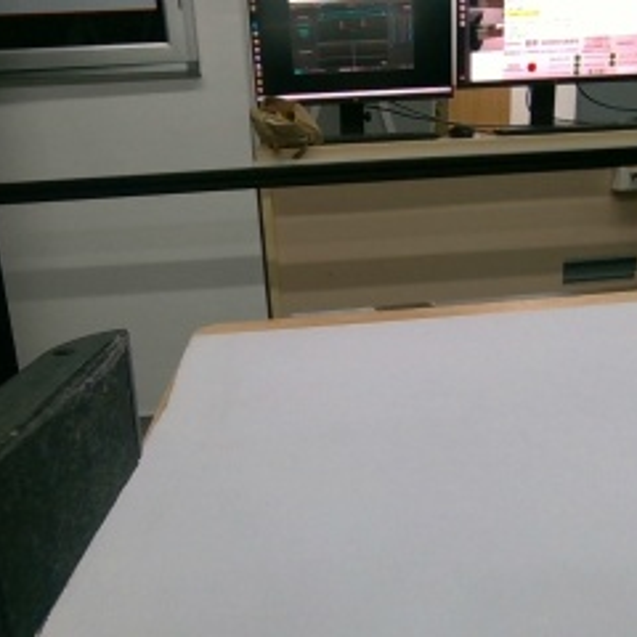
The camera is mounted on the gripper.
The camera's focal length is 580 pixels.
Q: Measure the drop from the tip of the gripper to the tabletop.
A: 10 cm
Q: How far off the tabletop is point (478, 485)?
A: 0 cm
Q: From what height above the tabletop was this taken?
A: 14 cm
